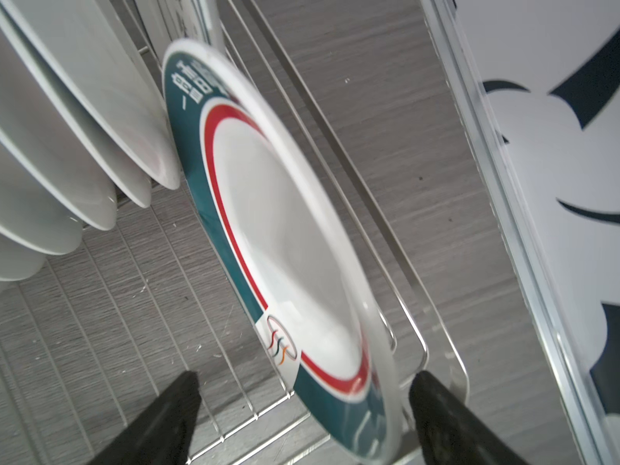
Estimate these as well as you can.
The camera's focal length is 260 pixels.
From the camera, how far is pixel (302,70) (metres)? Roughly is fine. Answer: 0.26
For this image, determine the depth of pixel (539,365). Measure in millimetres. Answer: 235
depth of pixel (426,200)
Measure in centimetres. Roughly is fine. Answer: 25
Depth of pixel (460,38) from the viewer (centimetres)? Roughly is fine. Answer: 32
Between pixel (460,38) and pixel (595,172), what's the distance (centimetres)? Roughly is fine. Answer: 20
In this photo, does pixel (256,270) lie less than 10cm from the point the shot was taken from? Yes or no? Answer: no
